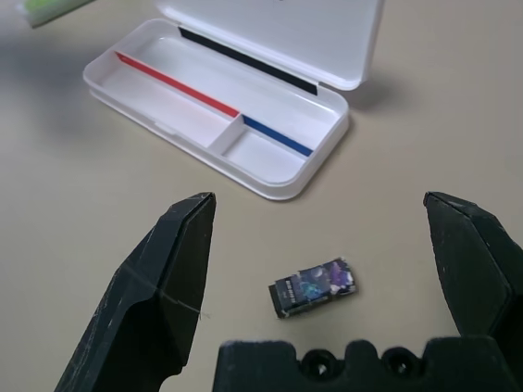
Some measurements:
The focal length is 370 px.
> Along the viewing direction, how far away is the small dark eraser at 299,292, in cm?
approximately 18.3 centimeters
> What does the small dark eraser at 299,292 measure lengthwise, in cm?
approximately 4.2 centimeters
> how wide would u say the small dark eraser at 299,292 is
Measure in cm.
approximately 1.8 centimeters
